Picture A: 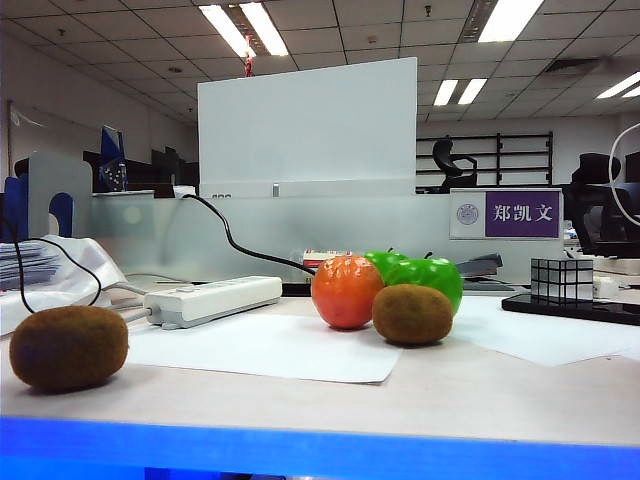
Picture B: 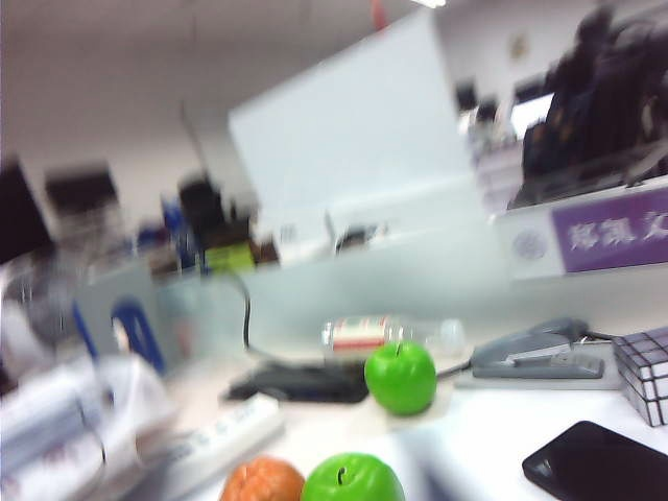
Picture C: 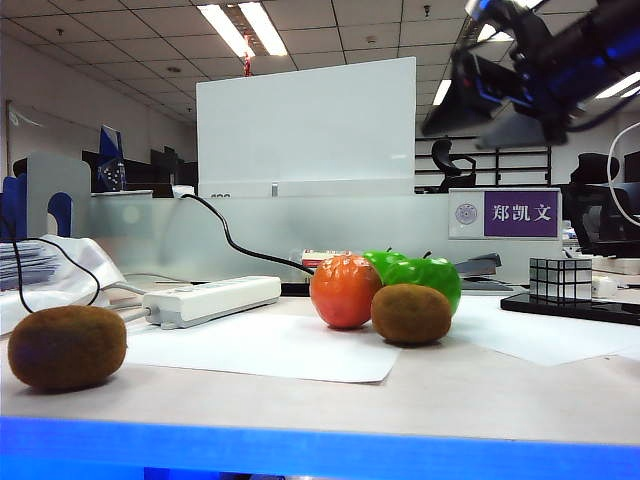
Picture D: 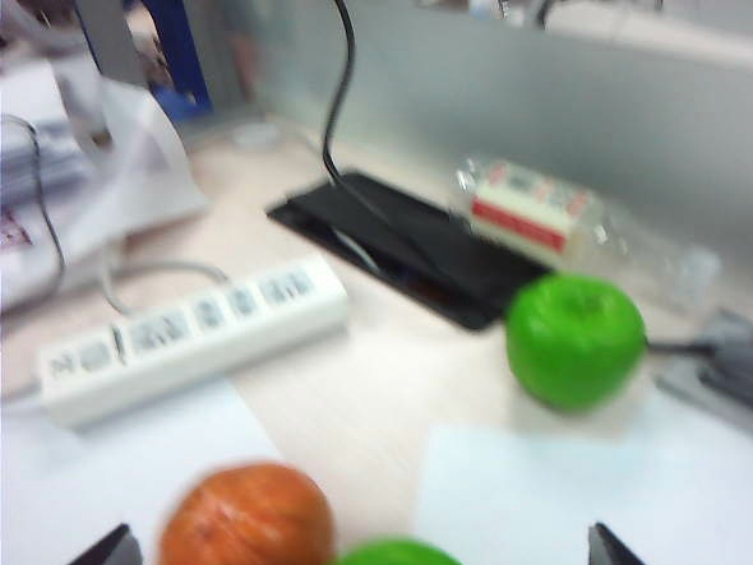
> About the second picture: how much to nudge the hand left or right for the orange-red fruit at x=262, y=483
Left 2.2 in
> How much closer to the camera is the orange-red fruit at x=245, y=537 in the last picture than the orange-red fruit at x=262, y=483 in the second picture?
5.7 in
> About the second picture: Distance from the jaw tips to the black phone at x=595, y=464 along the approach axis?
Approx. 6.6 in
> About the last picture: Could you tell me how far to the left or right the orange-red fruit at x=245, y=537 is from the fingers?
Left 2.4 in
